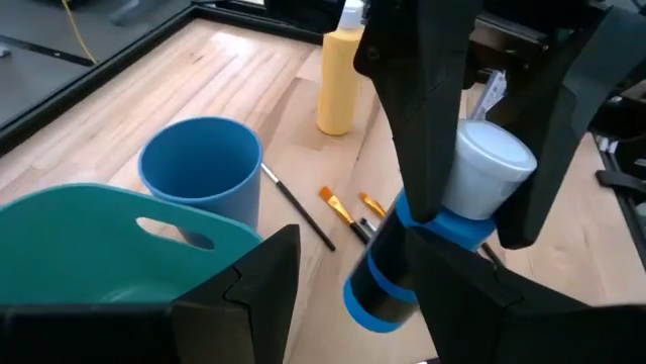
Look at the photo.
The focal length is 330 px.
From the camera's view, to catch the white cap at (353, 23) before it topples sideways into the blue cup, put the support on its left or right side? Left.
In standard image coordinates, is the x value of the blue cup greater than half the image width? No.
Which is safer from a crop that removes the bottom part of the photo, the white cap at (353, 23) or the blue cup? The white cap.
